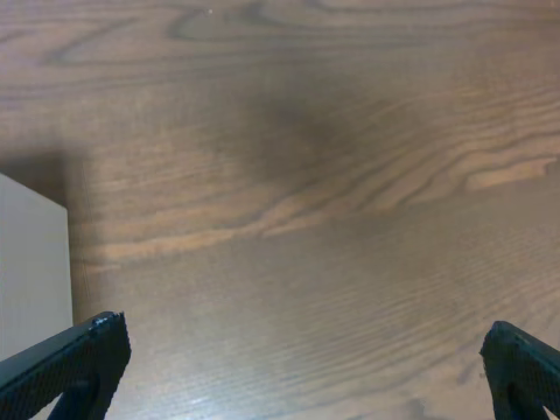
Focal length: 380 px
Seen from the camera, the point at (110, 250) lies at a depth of 37 centimetres.
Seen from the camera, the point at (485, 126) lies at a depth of 42 centimetres.
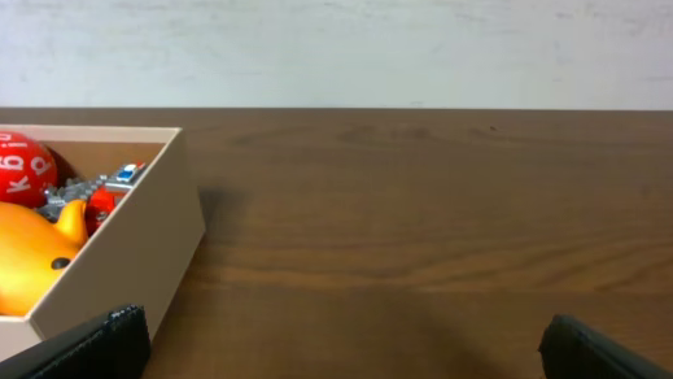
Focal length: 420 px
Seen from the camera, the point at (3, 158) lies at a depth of 31 centimetres.
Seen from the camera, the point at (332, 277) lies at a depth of 34 centimetres.
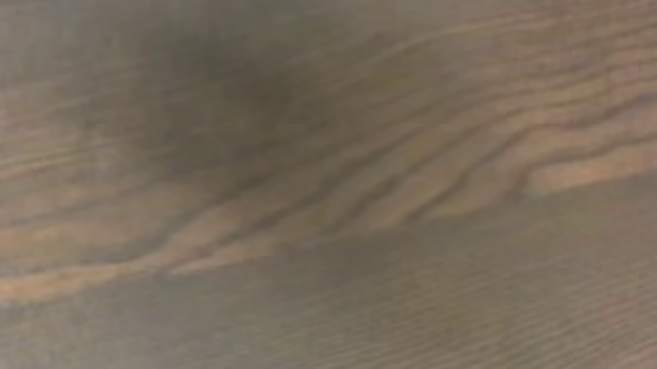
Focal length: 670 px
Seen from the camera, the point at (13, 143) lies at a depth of 37 centimetres.
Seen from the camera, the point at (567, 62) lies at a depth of 47 centimetres.
